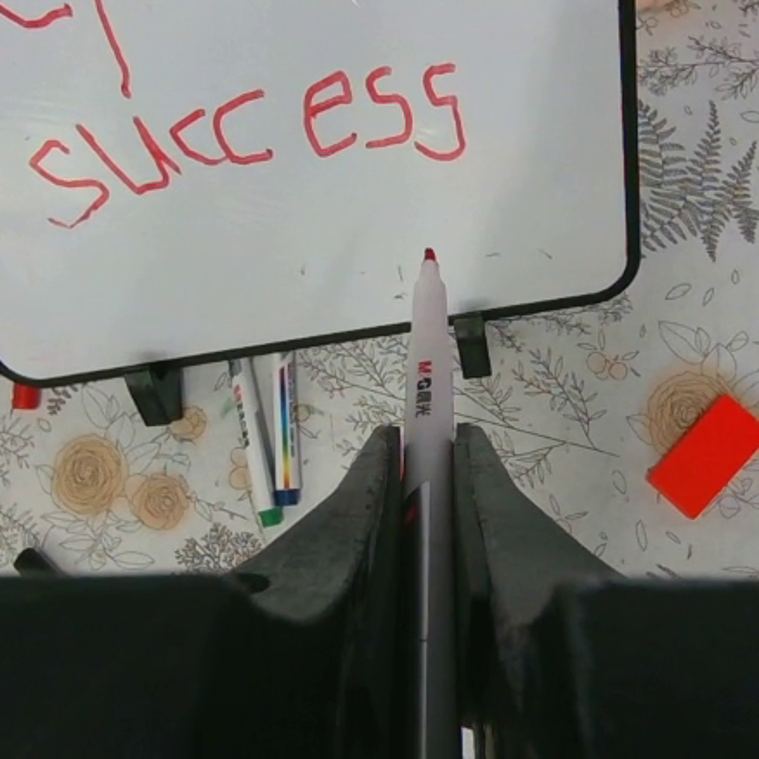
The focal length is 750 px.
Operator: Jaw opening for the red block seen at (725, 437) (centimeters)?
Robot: 2.5 cm
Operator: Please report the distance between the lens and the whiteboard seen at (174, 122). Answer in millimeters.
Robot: Approximately 275 mm.
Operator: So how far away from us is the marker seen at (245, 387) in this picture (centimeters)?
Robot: Depth: 35.4 cm.
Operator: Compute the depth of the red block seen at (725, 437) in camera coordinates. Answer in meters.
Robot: Approximately 0.318 m.
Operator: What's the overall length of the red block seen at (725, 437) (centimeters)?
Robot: Probably 5.0 cm.
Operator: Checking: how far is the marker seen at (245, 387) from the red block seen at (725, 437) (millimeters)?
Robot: Close to 217 mm.
